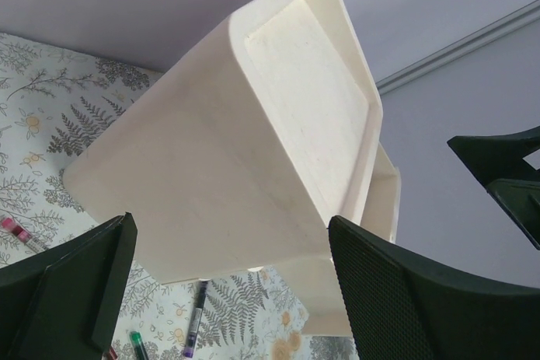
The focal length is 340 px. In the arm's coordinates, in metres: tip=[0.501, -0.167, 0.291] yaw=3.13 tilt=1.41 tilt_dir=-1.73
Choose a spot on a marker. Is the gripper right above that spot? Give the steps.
Marker: at (190, 344)
Going straight down, the gripper lands at: (43, 289)
Gap right in the image: about 0.180 m
Gap up in the image: about -0.046 m
Image right, in the arm's axes = (cos(yaw), sin(yaw)) = (cos(3.13), sin(3.13)) = (-1.000, 0.012)
Image up, in the arm's axes = (-sin(yaw), cos(yaw)) = (-0.012, -1.000)
Move = gap right * image right + gap up * image up = 0.180 * (-1.000, 0.012) + (-0.046) * (-0.012, -1.000) = (-0.179, 0.048) m
New position = tip + move = (0.501, -0.167) + (-0.179, 0.048) = (0.322, -0.119) m
Length of the move = sqrt((-0.179)^2 + 0.048^2) = 0.185 m
Lined up (within 0.02 m)? 0.185 >= 0.02, so no
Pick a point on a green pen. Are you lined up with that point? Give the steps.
Green pen: at (135, 337)
Going straight down, the gripper lands at: (43, 289)
Gap right in the image: about 0.103 m
Gap up in the image: about -0.040 m
Image right, in the arm's axes = (cos(yaw), sin(yaw)) = (cos(3.13), sin(3.13)) = (-1.000, 0.012)
Image up, in the arm's axes = (-sin(yaw), cos(yaw)) = (-0.012, -1.000)
Move = gap right * image right + gap up * image up = 0.103 * (-1.000, 0.012) + (-0.040) * (-0.012, -1.000) = (-0.103, 0.041) m
New position = tip + move = (0.501, -0.167) + (-0.103, 0.041) = (0.398, -0.126) m
Length of the move = sqrt((-0.103)^2 + 0.041^2) = 0.111 m
Lined up (within 0.02 m)? 0.111 >= 0.02, so no
